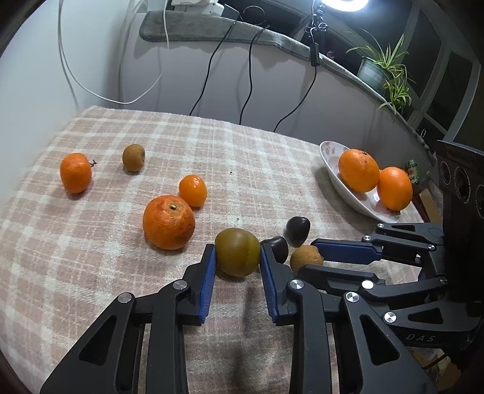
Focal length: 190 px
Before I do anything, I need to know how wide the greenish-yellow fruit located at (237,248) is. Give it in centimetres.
2.8 cm
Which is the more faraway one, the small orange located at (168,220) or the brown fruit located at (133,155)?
the brown fruit
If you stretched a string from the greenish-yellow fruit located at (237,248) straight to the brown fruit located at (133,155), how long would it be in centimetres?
12.8 cm
